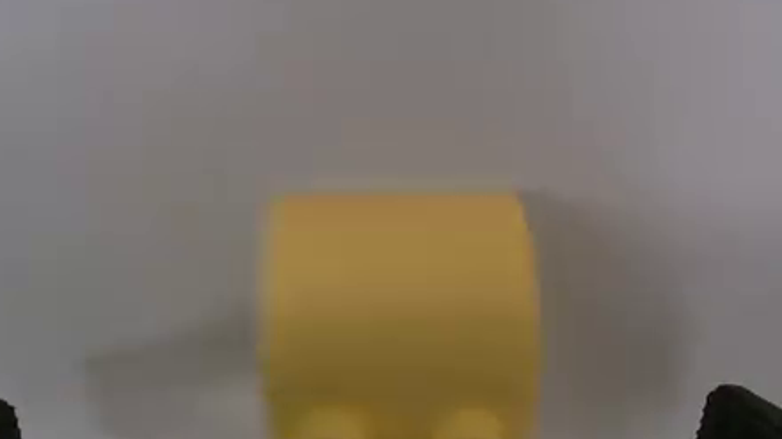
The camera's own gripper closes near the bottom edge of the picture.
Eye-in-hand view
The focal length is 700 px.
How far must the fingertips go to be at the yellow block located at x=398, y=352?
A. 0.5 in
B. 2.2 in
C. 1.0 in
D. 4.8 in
C. 1.0 in
